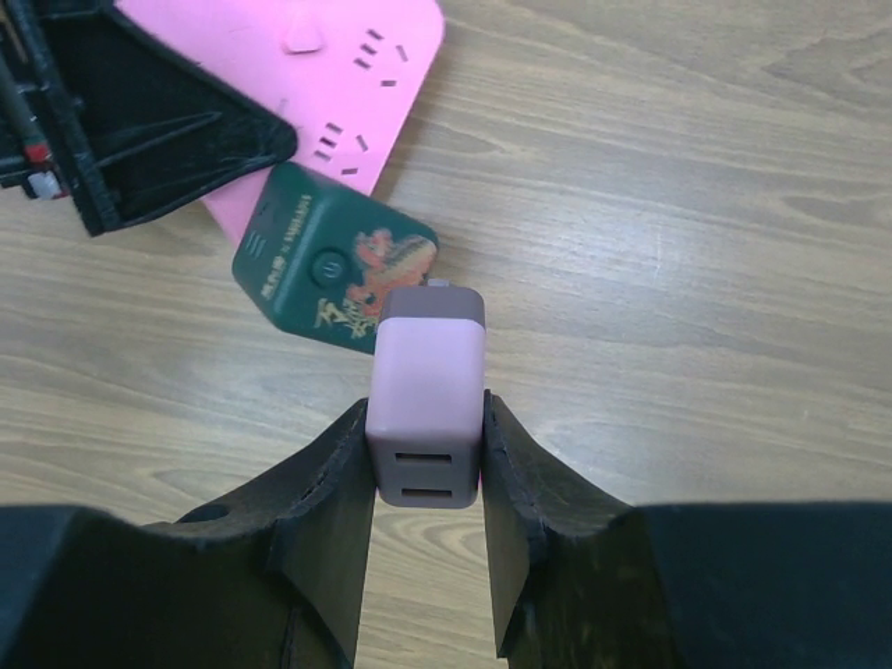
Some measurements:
The distance from the camera to the dark green adapter is 205mm.
The true length of the small lilac charger, not its pixel size, is 57mm.
The estimated width of the small lilac charger is 26mm.
The pink socket block and the small lilac charger differ in depth, and the closer of them is the small lilac charger.
The distance separating the dark green adapter at (332, 266) and the small lilac charger at (428, 377) is roughly 97mm.
